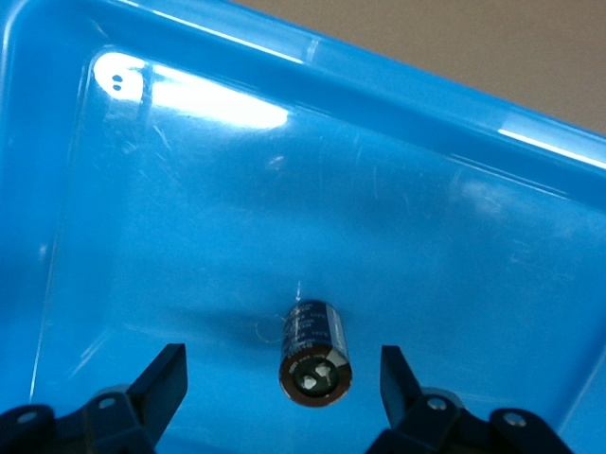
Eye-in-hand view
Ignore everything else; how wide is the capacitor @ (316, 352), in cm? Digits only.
2.8

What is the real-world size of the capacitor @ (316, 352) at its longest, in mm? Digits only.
49

